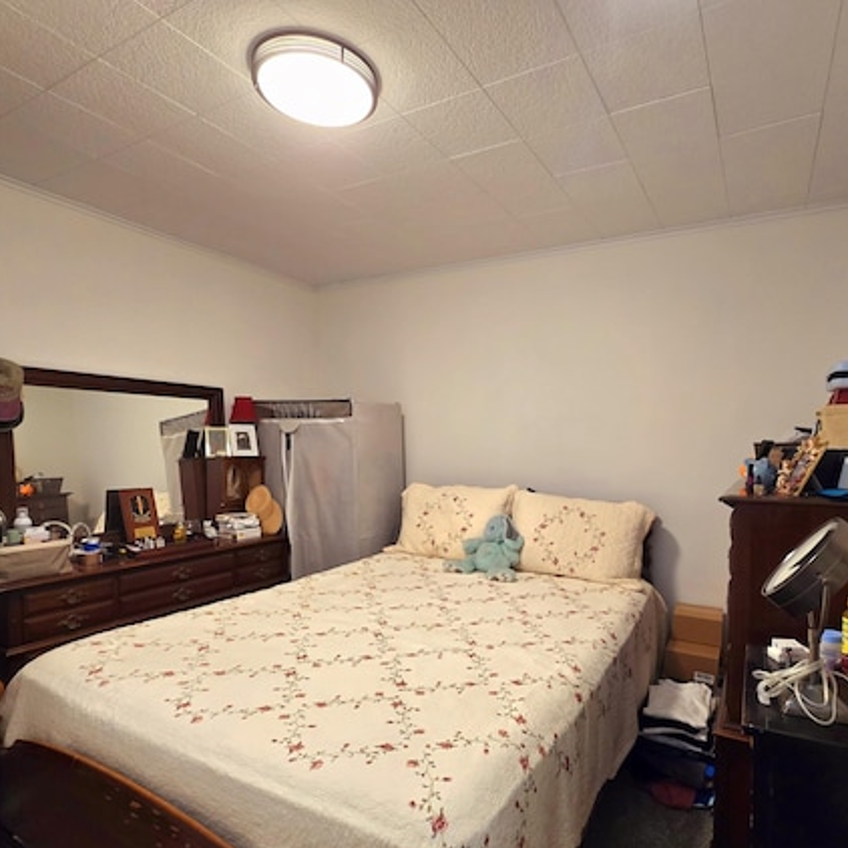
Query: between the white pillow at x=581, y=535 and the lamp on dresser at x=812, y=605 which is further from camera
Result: The white pillow.
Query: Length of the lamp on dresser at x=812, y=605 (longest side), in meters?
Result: 0.392 meters.
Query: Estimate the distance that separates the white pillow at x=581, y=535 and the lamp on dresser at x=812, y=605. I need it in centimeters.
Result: 161.6 centimeters.
